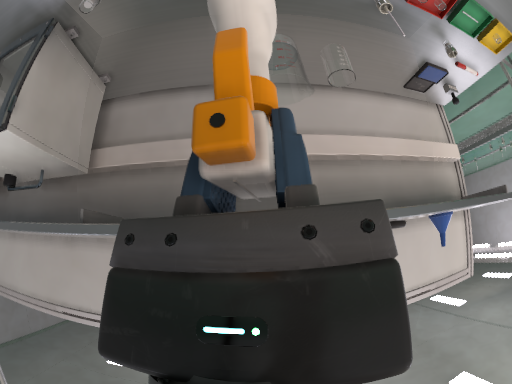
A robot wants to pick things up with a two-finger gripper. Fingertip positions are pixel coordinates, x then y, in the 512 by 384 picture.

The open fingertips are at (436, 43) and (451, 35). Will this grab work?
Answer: No

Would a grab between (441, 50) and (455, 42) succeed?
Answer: Yes

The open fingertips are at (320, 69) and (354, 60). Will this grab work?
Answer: Yes

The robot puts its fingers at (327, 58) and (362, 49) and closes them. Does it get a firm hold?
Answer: No

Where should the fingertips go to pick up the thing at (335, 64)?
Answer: [[320, 67], [353, 59]]

